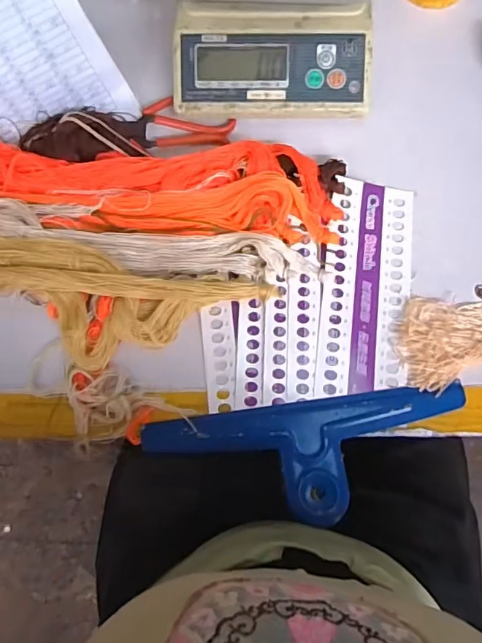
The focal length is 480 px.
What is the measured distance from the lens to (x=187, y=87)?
49.2 centimetres

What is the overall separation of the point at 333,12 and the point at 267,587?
20.20 inches

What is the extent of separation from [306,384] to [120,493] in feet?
0.905

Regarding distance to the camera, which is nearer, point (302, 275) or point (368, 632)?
point (368, 632)

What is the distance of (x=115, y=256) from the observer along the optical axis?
18.52 inches

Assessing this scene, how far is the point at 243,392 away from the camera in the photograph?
448mm

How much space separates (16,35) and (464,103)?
47.2 centimetres

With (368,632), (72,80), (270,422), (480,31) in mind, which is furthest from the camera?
(480,31)

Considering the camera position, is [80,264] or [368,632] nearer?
[368,632]

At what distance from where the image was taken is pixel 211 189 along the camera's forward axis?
1.524ft

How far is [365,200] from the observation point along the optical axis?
495 millimetres

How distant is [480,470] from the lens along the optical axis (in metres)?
1.061

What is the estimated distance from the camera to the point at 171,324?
0.456 m

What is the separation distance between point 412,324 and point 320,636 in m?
0.284

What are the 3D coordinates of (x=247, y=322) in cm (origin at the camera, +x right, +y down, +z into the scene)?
(0.6, 0.1, 46.4)

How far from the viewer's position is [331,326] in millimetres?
463

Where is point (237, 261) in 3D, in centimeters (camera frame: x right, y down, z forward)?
(-0.3, -5.8, 46.9)

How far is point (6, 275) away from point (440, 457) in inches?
20.30

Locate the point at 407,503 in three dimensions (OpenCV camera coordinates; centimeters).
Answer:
(18.7, 20.4, 54.3)

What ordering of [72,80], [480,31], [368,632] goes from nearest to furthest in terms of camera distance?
1. [368,632]
2. [72,80]
3. [480,31]

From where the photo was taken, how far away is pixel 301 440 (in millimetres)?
431

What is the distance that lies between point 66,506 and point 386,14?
1.031 metres
